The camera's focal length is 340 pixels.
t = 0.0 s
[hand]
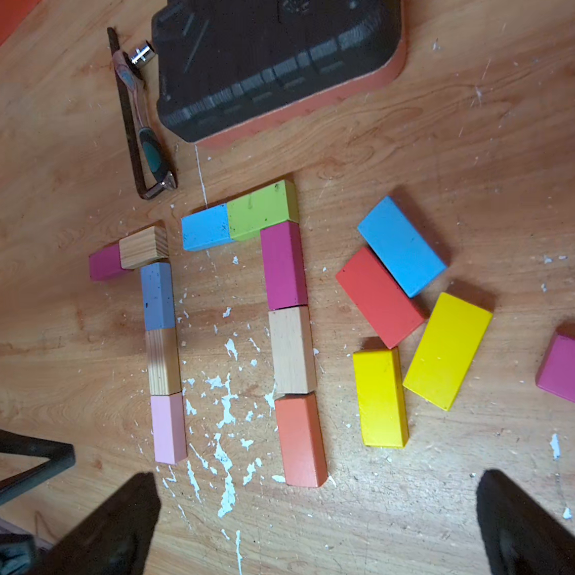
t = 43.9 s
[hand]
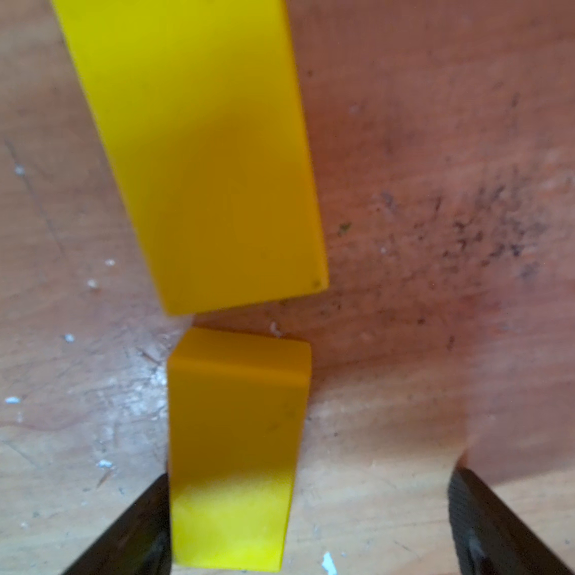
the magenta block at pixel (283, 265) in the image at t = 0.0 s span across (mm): 32
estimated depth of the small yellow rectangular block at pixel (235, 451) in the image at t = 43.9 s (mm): 73
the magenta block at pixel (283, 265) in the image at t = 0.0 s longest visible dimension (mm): 60
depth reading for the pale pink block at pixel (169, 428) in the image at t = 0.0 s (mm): 325
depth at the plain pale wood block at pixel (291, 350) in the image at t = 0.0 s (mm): 257
